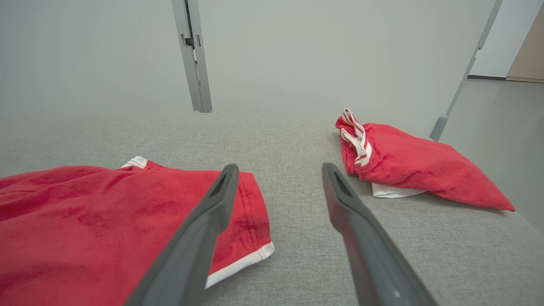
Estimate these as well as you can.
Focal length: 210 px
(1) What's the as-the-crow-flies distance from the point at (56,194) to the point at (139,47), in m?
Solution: Around 0.671 m.
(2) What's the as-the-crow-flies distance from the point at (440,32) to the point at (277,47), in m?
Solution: Around 0.554 m.
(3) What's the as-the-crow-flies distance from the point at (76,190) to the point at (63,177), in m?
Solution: Around 0.026 m.
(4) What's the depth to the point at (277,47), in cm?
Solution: Around 70.5 cm.
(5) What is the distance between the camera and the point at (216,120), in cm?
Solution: Around 44.0 cm.
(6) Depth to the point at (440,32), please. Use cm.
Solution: Around 68.5 cm.
